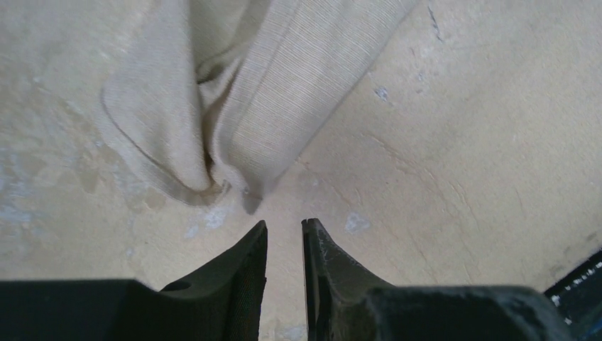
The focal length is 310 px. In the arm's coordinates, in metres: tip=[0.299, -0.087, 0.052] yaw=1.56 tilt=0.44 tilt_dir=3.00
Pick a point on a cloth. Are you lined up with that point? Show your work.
Cloth: at (237, 74)
Spot straight below the gripper: (288, 187)
Error right in the picture: about -0.021 m
Error up in the picture: about 0.069 m
Picture right, in the arm's axes = (cos(yaw), sin(yaw)) = (cos(1.56), sin(1.56)) = (0.011, 1.000)
Picture up, in the arm's axes = (-sin(yaw), cos(yaw)) = (-1.000, 0.011)
Move = error right * picture right + error up * picture up = -0.021 * (0.011, 1.000) + 0.069 * (-1.000, 0.011) = (-0.069, -0.020) m
Goal = tip + move = (0.299, -0.087) + (-0.069, -0.020) = (0.230, -0.107) m
Distance to move = sqrt((-0.069)^2 + (-0.020)^2) = 0.072 m
Lined up (within 0.02 m)? 0.072 >= 0.02, so no
